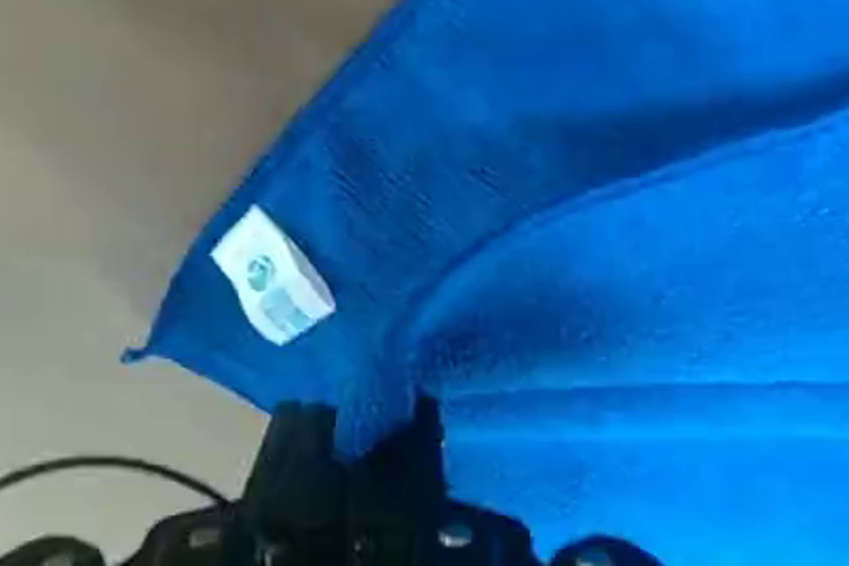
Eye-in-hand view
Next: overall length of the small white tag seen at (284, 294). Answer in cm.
3.4
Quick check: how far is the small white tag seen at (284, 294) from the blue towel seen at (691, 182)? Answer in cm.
10.9
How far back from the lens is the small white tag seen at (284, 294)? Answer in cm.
22.1
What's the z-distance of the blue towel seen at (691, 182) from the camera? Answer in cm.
19.6
